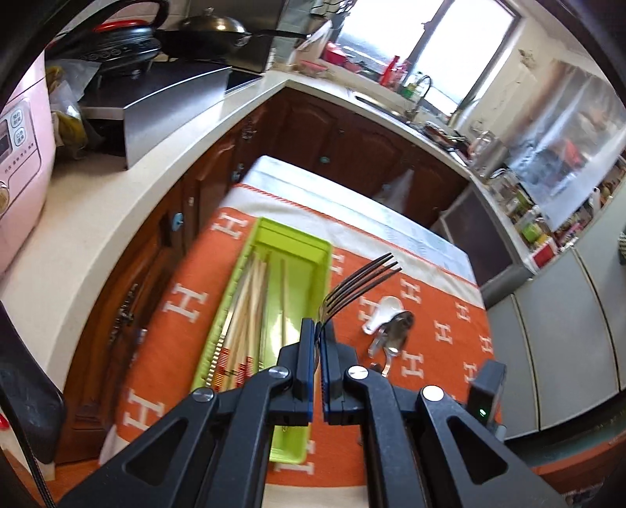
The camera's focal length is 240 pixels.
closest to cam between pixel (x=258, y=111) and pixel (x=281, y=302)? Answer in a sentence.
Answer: The closer one is pixel (x=281, y=302).
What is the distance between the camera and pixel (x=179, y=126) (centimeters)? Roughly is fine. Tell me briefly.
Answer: Around 32 centimetres.
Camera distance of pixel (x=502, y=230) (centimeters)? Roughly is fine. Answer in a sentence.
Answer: The depth is 79 centimetres.
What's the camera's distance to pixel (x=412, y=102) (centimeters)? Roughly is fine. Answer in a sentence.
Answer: Pixel (x=412, y=102) sits about 123 centimetres away.
